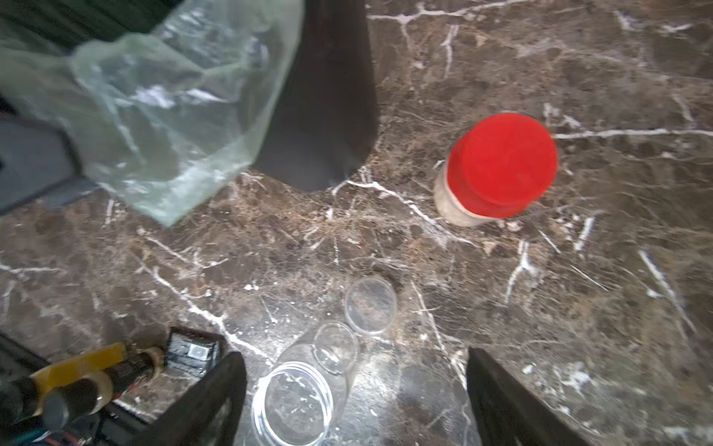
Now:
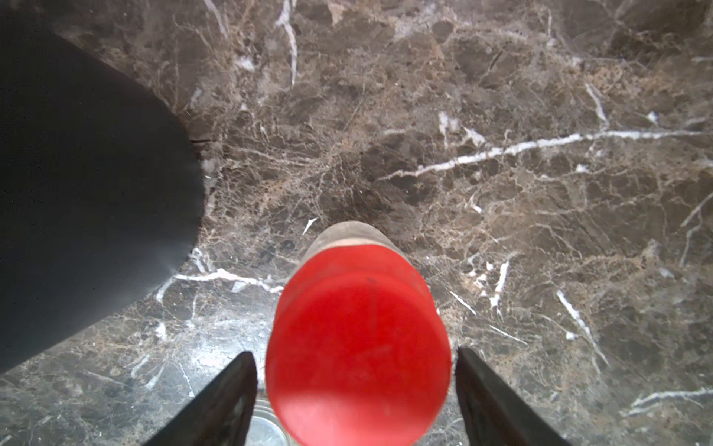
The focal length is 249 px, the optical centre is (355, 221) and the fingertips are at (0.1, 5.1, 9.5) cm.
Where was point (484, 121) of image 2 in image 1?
[580, 112]
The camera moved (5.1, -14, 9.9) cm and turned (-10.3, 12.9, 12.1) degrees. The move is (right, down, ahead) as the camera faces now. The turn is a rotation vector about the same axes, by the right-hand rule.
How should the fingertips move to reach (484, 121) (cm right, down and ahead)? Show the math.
Same point in image 1: (580, 112)
Lens distortion: small
Without the rotation = (580, 112) rotated by (10.3, -12.9, -12.1) degrees = (483, 37)
Parallax in y = 37 - 121 = -84 px
Pixels from centre = 37 - 221 = -184 px
Depth = (focal length · move down - pixels from centre · move ahead) / parallax = (249 · (-14) - (-184) · 9.9) / (-84) = (-3486 - (-1821.6)) / (-84) = -1664.4 / (-84) = 19.8 cm
Right of the camera ≈ 10.2 cm
Down from the camera ≈ -7.4 cm
From the fingertips = (right, down, depth) - fingertips = (10.2, -7.4, 19.8) - (0.1, 5.1, 9.5) = (10.1, -12.5, 10.3) cm
If I closed now, would that point be between the fingertips? no
